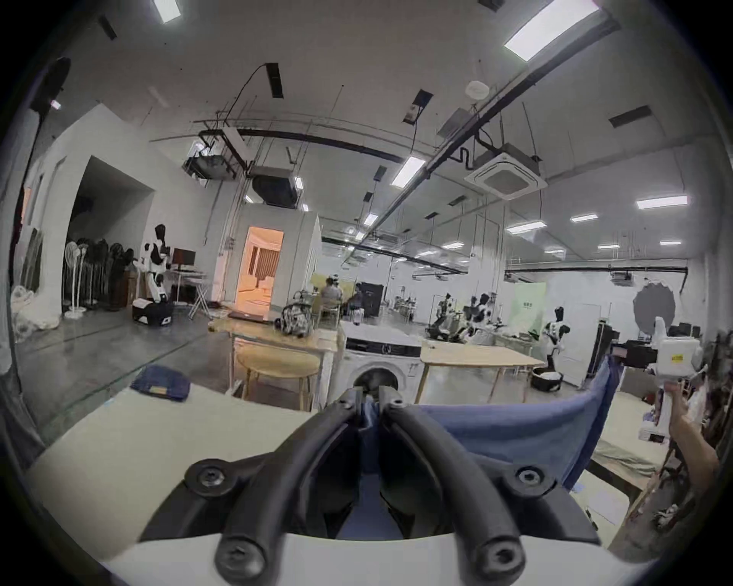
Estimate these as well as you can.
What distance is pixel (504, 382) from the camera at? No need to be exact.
The distance from the camera to pixel (504, 382) comes out to 3.3 m.
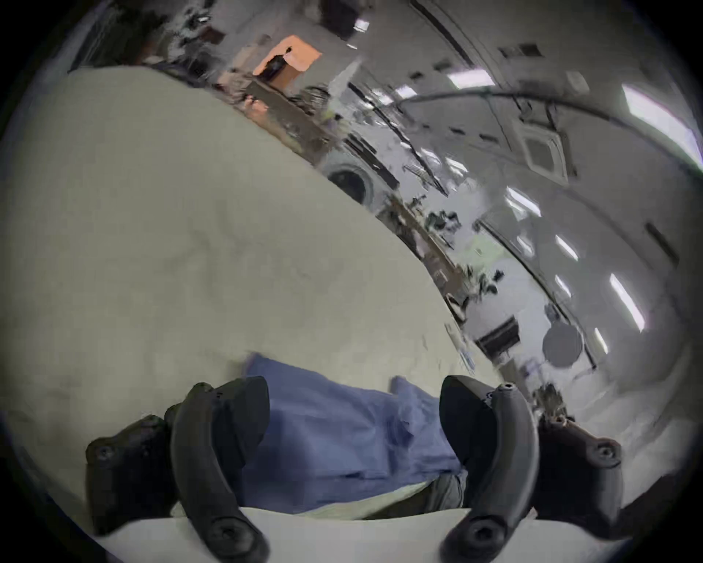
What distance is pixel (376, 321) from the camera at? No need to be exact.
The distance from the camera to pixel (376, 321) comes out to 0.4 m.
